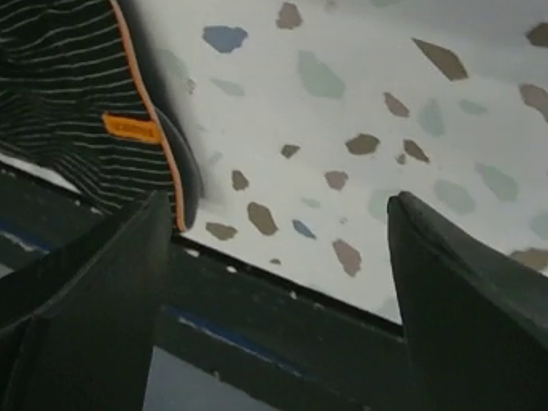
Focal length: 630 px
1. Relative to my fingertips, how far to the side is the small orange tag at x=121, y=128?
6.4 centimeters to the left
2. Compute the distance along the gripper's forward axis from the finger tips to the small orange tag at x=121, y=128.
8.1 centimeters
